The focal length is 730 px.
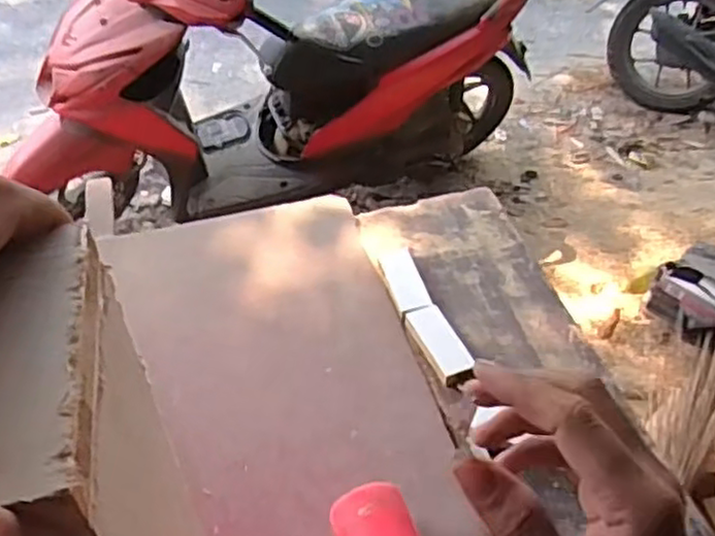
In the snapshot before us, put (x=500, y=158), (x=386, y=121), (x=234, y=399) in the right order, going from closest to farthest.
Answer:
(x=234, y=399) < (x=386, y=121) < (x=500, y=158)

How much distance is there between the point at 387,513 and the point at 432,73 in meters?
1.787

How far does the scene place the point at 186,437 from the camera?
2.456 feet

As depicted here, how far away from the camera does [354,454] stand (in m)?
0.765

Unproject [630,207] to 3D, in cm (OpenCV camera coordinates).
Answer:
(94.4, -20.9, 254.6)

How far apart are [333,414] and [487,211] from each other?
397mm

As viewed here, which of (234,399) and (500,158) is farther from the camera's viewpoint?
(500,158)

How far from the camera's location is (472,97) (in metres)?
2.886

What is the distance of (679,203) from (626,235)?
44.1cm

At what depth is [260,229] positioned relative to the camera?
1.013m

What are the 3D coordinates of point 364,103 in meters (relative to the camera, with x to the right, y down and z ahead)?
(0.021, -0.497, 2.195)

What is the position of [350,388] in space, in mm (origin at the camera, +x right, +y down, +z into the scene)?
(-8, 136, 821)

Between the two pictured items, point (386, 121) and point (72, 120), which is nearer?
point (72, 120)

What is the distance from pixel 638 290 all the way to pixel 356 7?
1.188 meters

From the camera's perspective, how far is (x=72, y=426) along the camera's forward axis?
7.15 inches

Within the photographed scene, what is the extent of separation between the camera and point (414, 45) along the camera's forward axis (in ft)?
6.962

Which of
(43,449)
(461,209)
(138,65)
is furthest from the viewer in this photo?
(138,65)

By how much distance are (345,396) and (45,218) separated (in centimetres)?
61.5

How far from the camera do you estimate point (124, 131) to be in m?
1.790

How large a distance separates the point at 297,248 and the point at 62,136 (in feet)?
3.768

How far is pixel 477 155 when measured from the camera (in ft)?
9.579

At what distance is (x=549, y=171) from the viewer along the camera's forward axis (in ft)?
9.338

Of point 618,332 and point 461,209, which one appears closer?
point 461,209
